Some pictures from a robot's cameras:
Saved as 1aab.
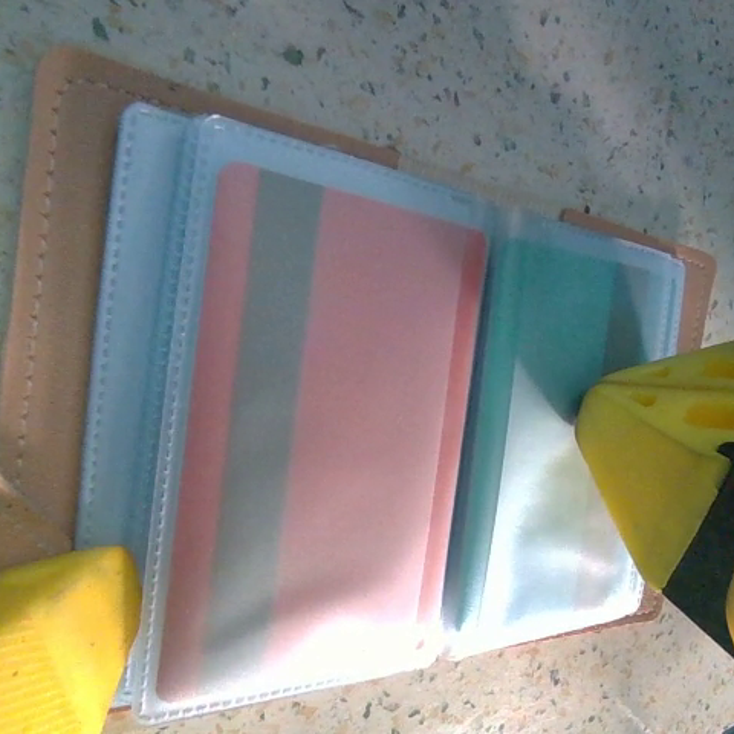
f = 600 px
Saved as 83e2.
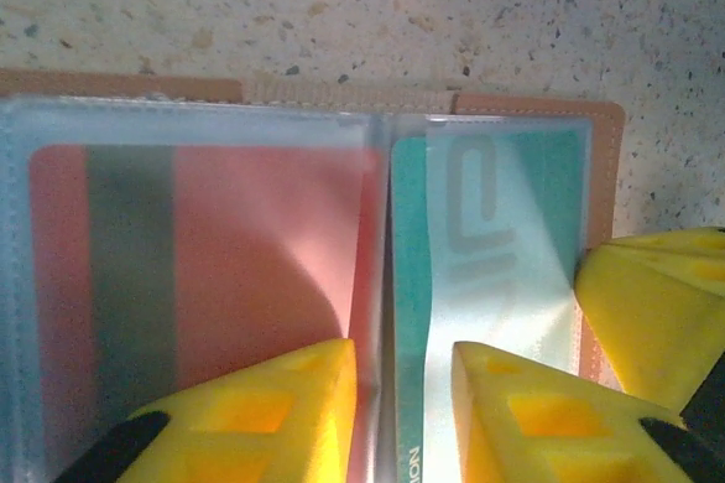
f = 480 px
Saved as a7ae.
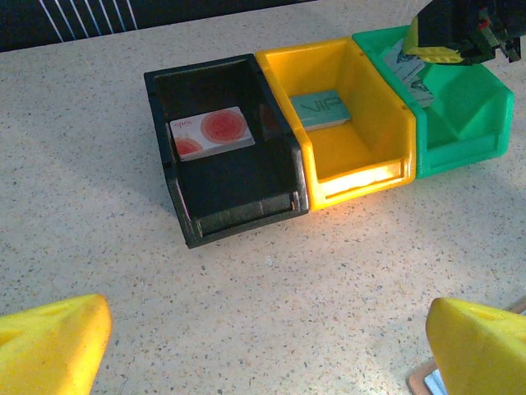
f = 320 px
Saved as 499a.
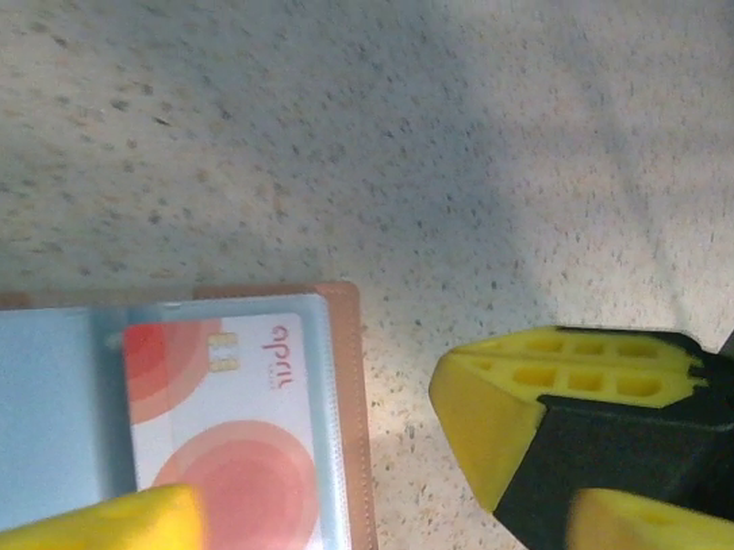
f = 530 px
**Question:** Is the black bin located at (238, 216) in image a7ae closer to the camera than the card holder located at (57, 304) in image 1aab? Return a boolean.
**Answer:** false

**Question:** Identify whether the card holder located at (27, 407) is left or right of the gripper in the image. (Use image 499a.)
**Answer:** left

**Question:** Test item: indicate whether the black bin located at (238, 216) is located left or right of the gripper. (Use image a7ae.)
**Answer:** left

